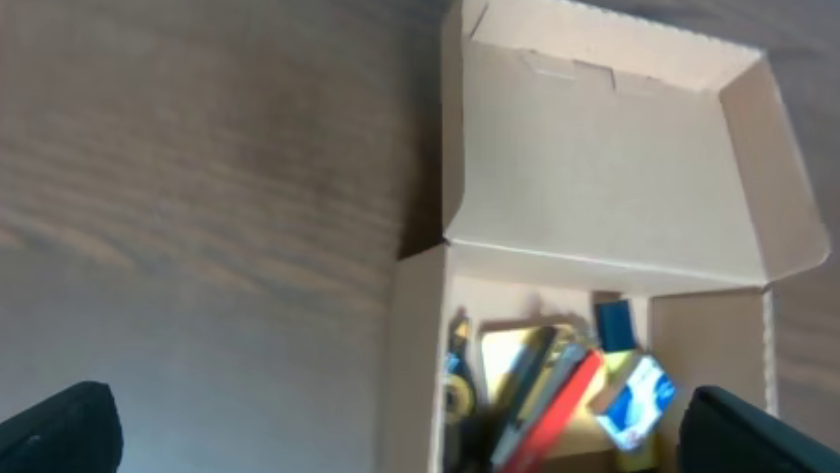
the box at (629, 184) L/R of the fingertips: Right.
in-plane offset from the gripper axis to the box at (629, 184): 5.2 inches to the right, 2.7 inches down.
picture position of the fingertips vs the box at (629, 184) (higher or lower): Lower.
